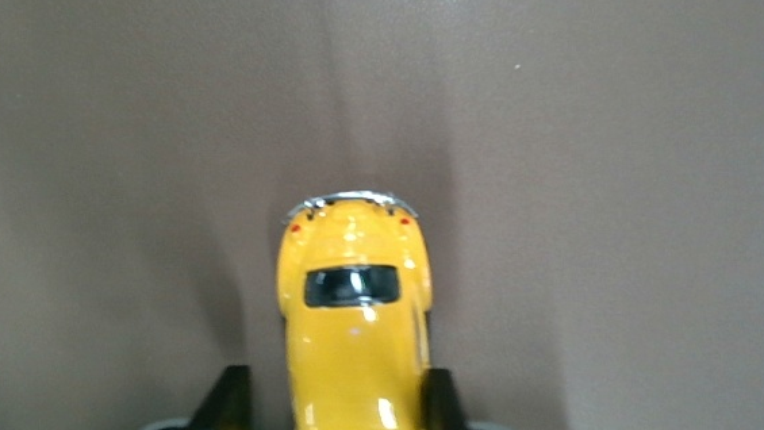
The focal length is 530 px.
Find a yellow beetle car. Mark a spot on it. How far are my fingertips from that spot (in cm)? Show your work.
Where the fingertips would meet: pixel (340, 395), depth ≈ 16.4 cm
Yellow beetle car: pixel (354, 280), depth ≈ 13.6 cm
Ahead = object depth - fingertip depth = 13.6 - 16.4 = -2.8 cm
Right of the fingertips ≈ 0.6 cm
Down from the fingertips ≈ -4.0 cm
Straight-line distance = √(ahead² + right² + down²) = √((-2.8)² + 0.6² + (-4.0)²) = 4.9 cm
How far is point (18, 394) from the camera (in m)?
0.172
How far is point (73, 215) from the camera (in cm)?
16.5
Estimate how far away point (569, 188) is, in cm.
16.8
